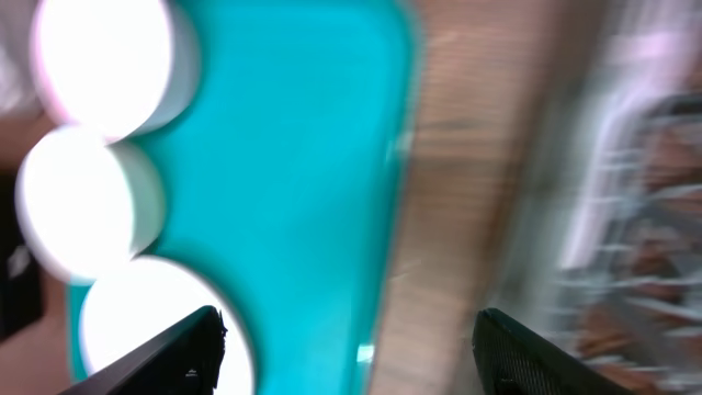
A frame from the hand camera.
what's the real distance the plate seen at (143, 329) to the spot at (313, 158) 24.5 centimetres or so.
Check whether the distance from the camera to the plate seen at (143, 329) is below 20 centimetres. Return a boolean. False
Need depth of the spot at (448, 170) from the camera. Estimated at 23.7 centimetres.
